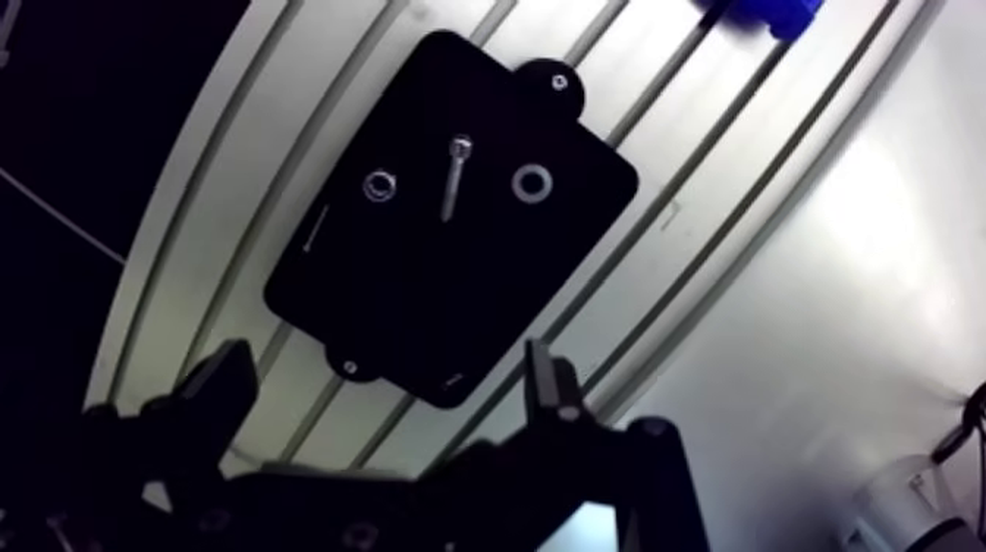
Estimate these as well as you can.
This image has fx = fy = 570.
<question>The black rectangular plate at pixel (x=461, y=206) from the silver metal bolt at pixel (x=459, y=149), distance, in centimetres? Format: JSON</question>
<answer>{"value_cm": 3.6}</answer>
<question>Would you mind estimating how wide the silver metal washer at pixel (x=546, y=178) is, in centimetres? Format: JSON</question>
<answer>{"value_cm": 2.3}</answer>
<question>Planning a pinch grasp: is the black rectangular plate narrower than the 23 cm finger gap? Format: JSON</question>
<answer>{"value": true}</answer>
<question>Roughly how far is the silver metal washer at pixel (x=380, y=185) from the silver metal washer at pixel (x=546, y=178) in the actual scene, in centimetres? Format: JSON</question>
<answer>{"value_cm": 9.6}</answer>
